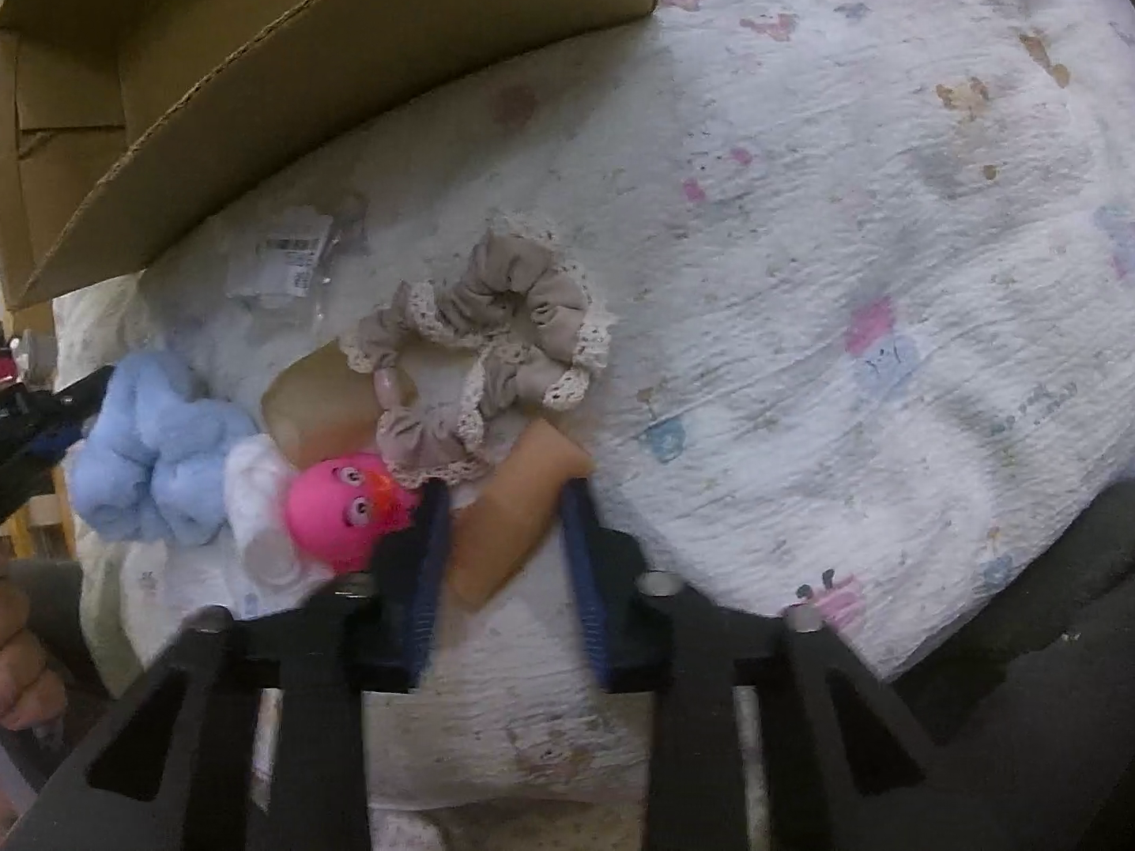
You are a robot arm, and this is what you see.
For the pink rubber duck to get to the white cloth near x=846, y=189, it must be dragged across the image to the right.
For the white cloth near x=846, y=189 versus the tan tube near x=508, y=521 in the camera frame, the vertical direction is up.
In this photo, the way the tan tube must go, left or right, to reach the white cloth near x=846, y=189 is right.
The vertical direction in the picture that takes the white cloth near x=846, y=189 to the pink rubber duck is down.
